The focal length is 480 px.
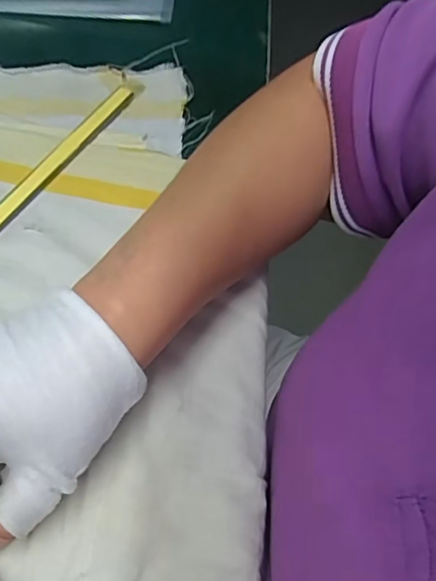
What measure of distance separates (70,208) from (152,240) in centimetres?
11.0

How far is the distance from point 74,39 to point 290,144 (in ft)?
0.832

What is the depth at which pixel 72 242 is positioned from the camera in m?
0.299

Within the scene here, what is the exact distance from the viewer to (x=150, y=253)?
226mm

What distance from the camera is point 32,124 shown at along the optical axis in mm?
354

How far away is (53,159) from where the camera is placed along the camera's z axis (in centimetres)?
33.2

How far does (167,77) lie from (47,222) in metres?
0.158

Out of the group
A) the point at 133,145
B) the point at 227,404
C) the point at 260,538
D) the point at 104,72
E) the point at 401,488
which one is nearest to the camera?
the point at 401,488

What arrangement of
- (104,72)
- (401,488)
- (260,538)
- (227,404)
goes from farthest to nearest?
(104,72)
(227,404)
(260,538)
(401,488)

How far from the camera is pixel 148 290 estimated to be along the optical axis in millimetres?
213

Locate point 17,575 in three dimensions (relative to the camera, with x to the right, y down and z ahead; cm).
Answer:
(-9.0, 12.9, 18.2)

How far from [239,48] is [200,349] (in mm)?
274

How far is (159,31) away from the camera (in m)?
0.441

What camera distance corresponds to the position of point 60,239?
0.298m

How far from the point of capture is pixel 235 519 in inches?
8.70

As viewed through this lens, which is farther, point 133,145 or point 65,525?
point 133,145

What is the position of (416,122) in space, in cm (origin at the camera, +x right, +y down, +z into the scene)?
(8.0, -6.6, 26.0)

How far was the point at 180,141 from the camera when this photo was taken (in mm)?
369

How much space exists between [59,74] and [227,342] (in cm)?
24.4

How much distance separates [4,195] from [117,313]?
0.159 metres

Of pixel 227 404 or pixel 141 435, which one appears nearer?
pixel 141 435

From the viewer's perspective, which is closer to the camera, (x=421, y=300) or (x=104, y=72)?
(x=421, y=300)

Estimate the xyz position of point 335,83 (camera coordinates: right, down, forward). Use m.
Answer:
(0.051, -0.095, 0.289)
